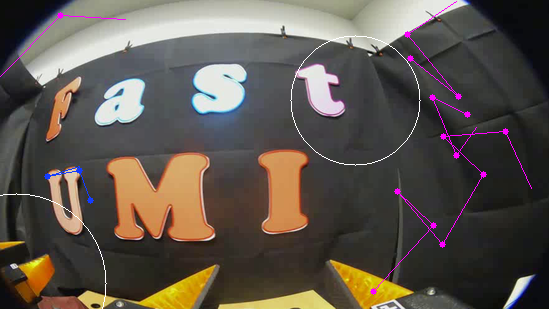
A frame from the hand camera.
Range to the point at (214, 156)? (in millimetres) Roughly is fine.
609 mm
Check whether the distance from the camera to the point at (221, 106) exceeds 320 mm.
yes
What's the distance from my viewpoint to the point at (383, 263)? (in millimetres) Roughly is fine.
681 mm
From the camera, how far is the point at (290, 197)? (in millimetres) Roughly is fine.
645 mm
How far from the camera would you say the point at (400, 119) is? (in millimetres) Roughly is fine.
784 mm
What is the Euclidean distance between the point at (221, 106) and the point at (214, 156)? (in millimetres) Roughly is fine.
200 mm
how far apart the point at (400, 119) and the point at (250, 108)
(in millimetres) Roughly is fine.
666 mm
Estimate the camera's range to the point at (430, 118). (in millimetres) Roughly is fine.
673 mm
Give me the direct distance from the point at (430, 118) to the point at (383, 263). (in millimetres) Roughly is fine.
755 mm
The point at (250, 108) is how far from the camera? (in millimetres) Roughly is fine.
679 mm
